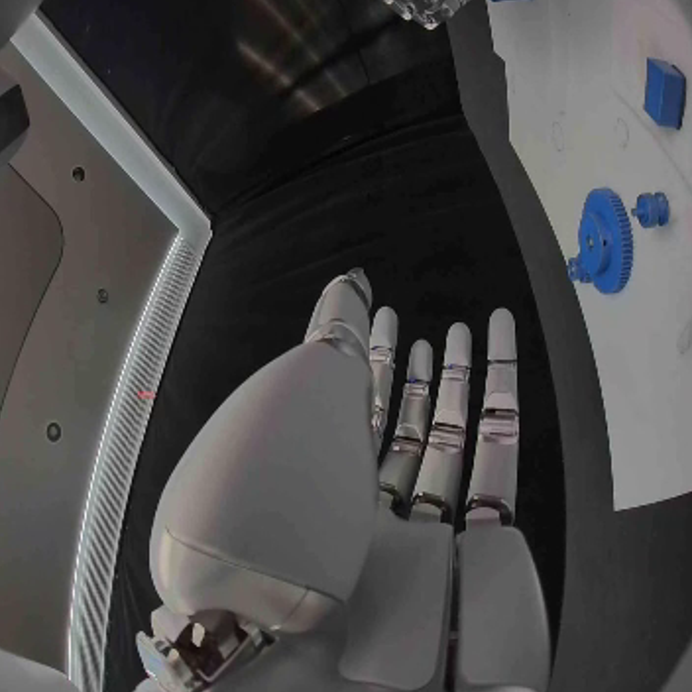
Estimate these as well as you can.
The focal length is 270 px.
By my estimate, the surface at (152, 162) is 1.075 m from the camera.
Looking through the camera, the surface at (230, 154) is about 1.148 m away.
From where the picture was taken, the surface at (225, 97) is about 0.912 m away.
From the surface at (225, 97) to the surface at (230, 166) it is 0.332 m.
